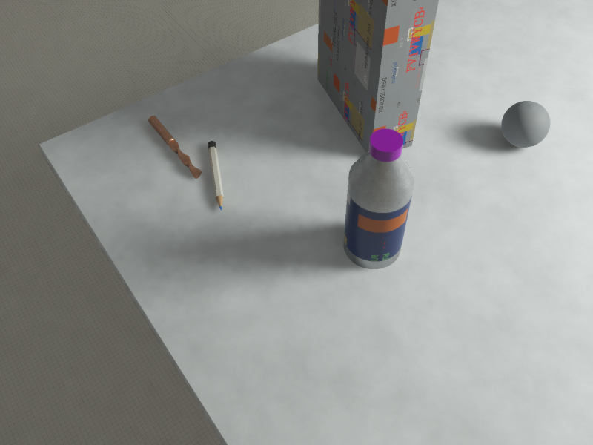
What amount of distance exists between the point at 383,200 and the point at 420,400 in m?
0.189

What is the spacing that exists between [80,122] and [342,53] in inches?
46.42

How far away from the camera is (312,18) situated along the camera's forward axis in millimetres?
2008

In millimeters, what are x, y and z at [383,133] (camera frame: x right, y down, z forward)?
(79, -81, 561)

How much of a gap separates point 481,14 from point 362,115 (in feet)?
1.145

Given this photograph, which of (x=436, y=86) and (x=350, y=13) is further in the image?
(x=436, y=86)

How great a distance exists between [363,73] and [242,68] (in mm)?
239

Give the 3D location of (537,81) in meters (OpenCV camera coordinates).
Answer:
(0.332, -0.195, 0.852)

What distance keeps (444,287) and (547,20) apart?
525 mm

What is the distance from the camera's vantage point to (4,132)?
1699 mm

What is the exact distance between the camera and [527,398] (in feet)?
1.881

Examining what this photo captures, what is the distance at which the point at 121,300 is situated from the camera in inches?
53.61

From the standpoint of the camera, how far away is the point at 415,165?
29.81 inches

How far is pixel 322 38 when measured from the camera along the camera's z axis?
793 millimetres

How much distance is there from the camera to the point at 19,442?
1.173m

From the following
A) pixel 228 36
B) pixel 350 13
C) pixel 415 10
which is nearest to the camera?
pixel 415 10

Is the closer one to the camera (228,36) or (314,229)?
(314,229)

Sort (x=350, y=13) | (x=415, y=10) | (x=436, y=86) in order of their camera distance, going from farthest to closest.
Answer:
(x=436, y=86), (x=350, y=13), (x=415, y=10)

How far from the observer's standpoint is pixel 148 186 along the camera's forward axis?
0.743 meters

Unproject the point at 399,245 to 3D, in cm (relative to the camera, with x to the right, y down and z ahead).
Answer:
(11.0, 2.5, 65.4)

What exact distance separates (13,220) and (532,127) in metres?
1.247

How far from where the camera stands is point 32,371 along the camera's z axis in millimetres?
1261

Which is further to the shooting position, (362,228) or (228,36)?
(228,36)
